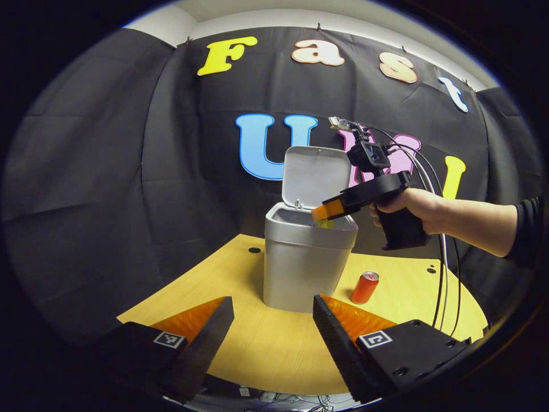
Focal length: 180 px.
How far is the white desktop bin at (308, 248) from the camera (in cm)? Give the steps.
Real size ≈ 19.3 cm
Edge pixels: (265, 224), (356, 234)
Apparent size = √((356 − 265)² + (234 − 224)²) = 92 px
Distance from the camera = focal length × real size ÷ apparent size = 180 × 19.3 ÷ 92 = 37.8 cm
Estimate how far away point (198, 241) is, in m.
0.949
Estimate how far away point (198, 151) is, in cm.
76.9
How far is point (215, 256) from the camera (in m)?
0.716
